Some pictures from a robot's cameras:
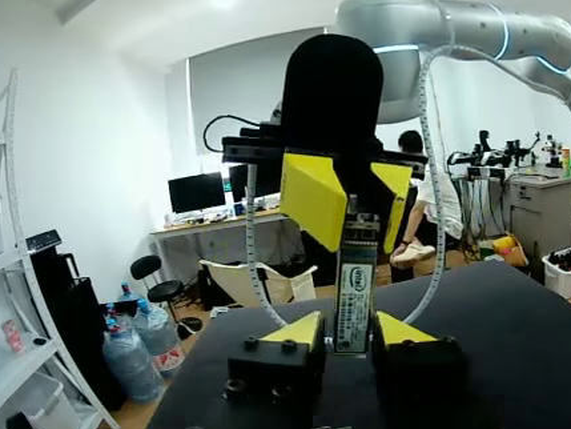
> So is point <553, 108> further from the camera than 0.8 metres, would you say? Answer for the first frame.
Yes.
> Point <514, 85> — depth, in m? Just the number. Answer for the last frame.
2.25
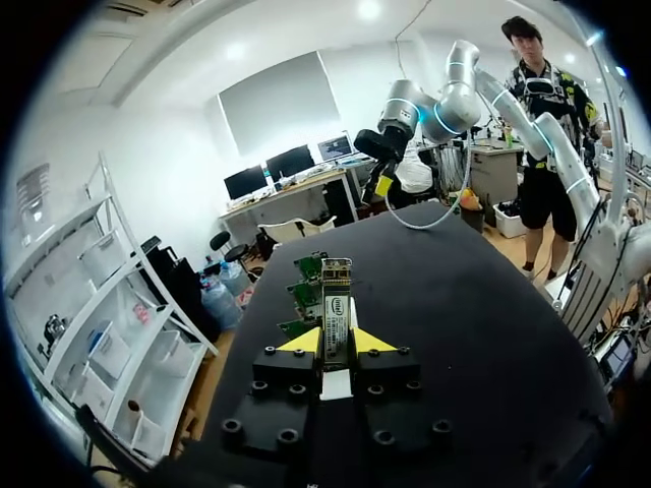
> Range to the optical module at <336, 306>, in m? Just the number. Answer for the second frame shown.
0.11
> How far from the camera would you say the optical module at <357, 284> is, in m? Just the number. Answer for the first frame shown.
0.11
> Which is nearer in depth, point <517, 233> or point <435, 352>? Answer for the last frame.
point <435, 352>
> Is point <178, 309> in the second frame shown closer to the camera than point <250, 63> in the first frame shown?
Yes.
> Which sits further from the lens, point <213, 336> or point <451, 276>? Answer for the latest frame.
point <213, 336>
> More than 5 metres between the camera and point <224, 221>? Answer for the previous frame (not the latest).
No.
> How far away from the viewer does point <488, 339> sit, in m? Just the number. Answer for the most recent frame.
0.26
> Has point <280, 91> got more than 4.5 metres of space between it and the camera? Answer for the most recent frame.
No.
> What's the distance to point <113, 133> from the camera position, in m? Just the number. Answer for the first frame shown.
2.08
